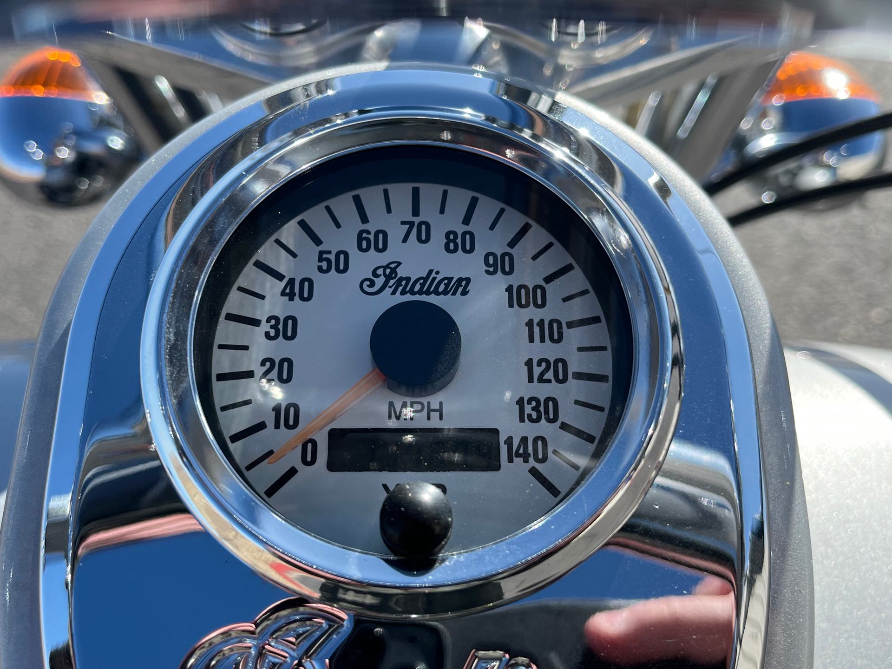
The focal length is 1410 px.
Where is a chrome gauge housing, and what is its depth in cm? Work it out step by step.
Position in the image: (343, 141)
Edges: (391, 74), (427, 613)
Size in pixels = sqrt((427 - 391)^2 + (613 - 74)^2) = 540 px
Actual size: about 12.4 cm
Distance from the camera = focal length * actual size / size in pixels = 1410 * 12.4 / 540 = 32.4 cm
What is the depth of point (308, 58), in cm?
40.0
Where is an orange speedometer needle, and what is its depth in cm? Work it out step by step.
Position in the image: (332, 412)
Edges: (268, 463), (381, 373)
Size in pixels = sqrt((381 - 268)^2 + (463 - 373)^2) = 144 px
Actual size: about 3.4 cm
Distance from the camera = focal length * actual size / size in pixels = 1410 * 3.4 / 144 = 33.3 cm
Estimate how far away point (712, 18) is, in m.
0.37
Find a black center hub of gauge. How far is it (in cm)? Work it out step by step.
Position in the image: (416, 347)
Edges: (406, 301), (426, 394)
Size in pixels = sqrt((426 - 406)^2 + (394 - 301)^2) = 95 px
Actual size: about 2.2 cm
Distance from the camera = focal length * actual size / size in pixels = 1410 * 2.2 / 95 = 32.7 cm
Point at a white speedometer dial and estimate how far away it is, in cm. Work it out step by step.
Position in the image: (414, 351)
Edges: (207, 355), (624, 344)
Size in pixels = sqrt((624 - 207)^2 + (355 - 344)^2) = 417 px
Actual size: about 9.9 cm
Distance from the camera = focal length * actual size / size in pixels = 1410 * 9.9 / 417 = 33.5 cm
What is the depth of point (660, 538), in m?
0.31
